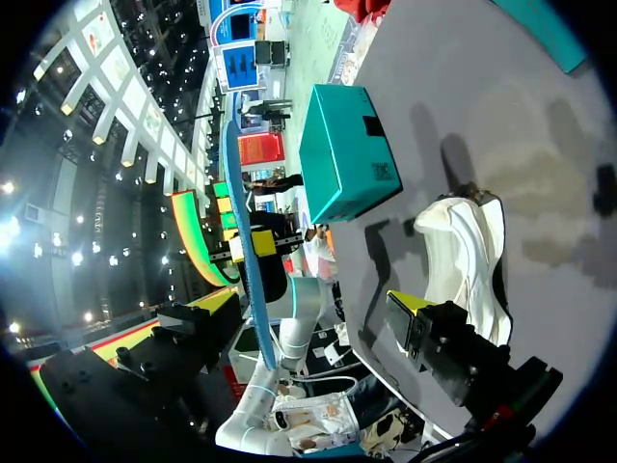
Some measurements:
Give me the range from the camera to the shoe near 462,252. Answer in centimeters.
Somewhere near 17.2 centimeters.
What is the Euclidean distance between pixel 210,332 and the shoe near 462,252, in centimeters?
It comes to 22.8 centimeters.
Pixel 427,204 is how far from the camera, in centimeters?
I'd say 33.4 centimeters.
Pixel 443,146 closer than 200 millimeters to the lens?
no
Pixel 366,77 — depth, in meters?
Roughly 0.427 meters from the viewpoint.
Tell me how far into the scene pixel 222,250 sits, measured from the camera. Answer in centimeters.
Roughly 25.7 centimeters.
